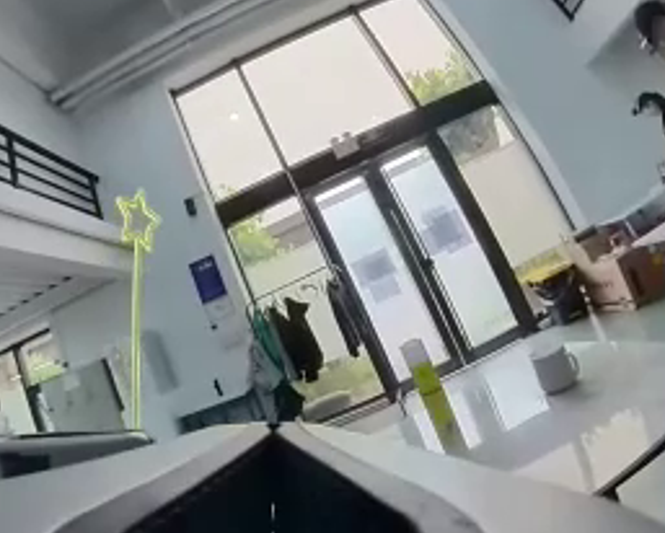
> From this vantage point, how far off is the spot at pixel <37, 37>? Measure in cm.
approximately 337.4 centimeters
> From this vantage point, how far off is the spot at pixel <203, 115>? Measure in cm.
approximately 433.5 centimeters
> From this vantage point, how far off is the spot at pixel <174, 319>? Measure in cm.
approximately 375.4 centimeters
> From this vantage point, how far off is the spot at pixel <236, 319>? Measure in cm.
approximately 373.3 centimeters
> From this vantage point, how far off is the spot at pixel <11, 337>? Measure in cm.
approximately 390.6 centimeters
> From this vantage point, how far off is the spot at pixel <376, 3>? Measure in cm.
approximately 443.5 centimeters
